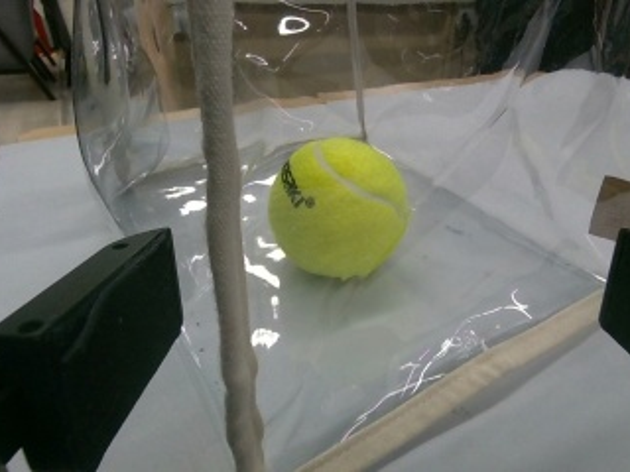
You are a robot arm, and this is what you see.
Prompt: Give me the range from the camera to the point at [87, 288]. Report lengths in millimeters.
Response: 67

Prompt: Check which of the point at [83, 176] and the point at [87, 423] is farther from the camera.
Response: point at [83, 176]

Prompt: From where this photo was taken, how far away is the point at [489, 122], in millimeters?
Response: 453

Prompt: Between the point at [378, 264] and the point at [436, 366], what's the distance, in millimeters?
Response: 60

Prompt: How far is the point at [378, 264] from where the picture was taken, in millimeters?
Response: 218

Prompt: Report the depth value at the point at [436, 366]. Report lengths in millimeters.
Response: 179

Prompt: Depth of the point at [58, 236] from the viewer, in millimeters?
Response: 266

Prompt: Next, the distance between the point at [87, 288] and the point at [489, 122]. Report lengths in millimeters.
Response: 466

